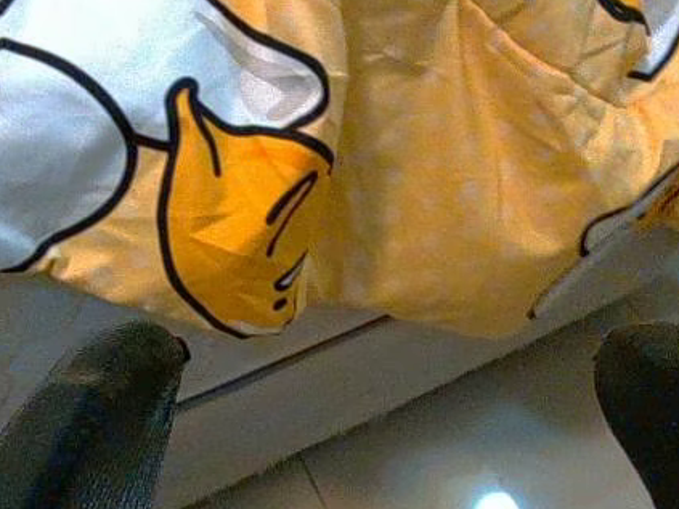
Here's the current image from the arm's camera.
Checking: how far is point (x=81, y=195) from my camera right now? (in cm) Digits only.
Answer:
31.4
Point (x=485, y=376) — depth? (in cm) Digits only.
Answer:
84.4
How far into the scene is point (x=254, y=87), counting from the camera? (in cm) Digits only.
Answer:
32.4
